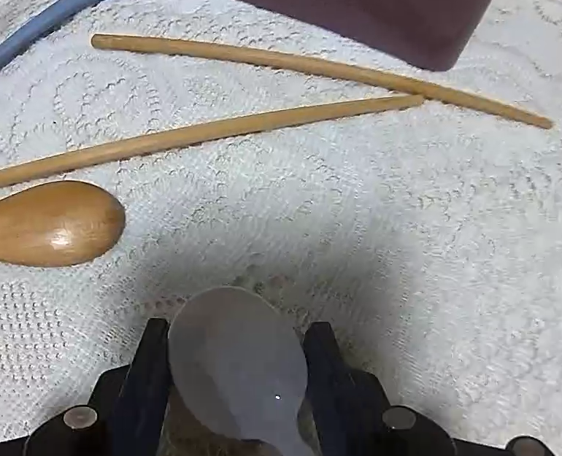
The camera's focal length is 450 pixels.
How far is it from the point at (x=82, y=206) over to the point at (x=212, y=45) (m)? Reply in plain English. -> Roughly 0.083 metres in a straight line.
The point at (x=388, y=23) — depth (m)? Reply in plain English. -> 0.166 metres or so.
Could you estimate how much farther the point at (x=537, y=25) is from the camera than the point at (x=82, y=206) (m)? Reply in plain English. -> 0.073 metres, approximately.
